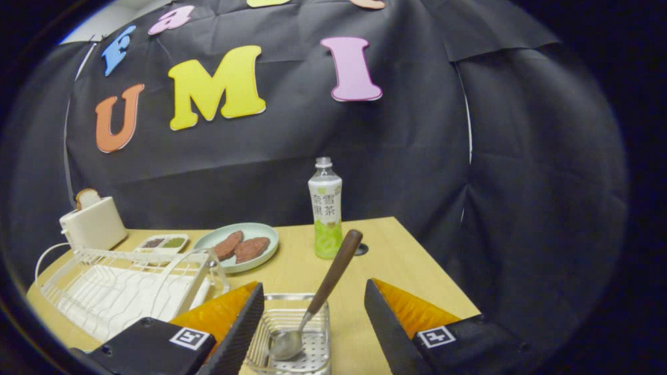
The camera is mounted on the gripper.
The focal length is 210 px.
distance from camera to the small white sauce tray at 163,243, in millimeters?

Roughly 425 mm.

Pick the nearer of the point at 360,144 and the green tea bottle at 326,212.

The green tea bottle at 326,212 is closer to the camera.

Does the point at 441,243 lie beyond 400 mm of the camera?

Yep.

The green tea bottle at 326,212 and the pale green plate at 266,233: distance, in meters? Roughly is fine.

roughly 0.20 m

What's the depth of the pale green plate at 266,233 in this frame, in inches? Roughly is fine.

Maybe 19 in.

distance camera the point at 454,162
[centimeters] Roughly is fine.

I'd estimate 66 cm.

